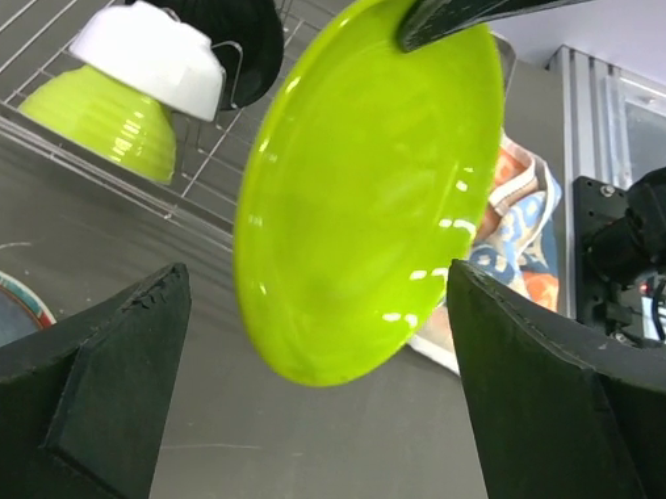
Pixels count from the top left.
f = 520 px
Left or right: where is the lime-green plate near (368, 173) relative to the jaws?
right
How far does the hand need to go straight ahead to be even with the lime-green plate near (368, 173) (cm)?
approximately 5.8 cm
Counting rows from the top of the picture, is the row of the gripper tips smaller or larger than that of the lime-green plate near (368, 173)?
larger
